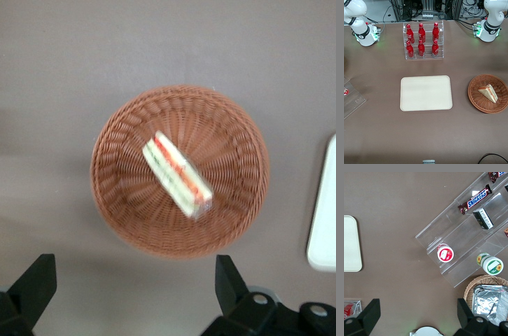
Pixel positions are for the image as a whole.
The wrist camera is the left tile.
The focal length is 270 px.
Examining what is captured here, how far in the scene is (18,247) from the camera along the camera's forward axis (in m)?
0.527

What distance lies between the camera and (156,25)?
44.8cm

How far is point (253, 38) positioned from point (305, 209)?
0.321 meters

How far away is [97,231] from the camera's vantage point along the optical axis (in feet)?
1.711

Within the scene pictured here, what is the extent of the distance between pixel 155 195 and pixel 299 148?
0.886 feet

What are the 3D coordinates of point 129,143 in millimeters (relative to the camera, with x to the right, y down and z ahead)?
(-68, -43, 474)

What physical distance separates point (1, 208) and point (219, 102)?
0.447 m

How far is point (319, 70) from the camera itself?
0.465m

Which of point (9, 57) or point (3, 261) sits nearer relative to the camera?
point (9, 57)

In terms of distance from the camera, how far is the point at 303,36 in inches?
17.88

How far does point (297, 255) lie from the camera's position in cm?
53.3

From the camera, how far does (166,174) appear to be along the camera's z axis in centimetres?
40.9

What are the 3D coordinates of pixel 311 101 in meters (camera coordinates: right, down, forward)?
(0.246, -0.114, 0.475)

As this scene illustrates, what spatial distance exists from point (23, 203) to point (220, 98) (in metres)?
0.408

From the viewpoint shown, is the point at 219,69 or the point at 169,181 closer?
the point at 169,181

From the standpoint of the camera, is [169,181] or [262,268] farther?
[262,268]

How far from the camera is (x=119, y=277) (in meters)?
0.541
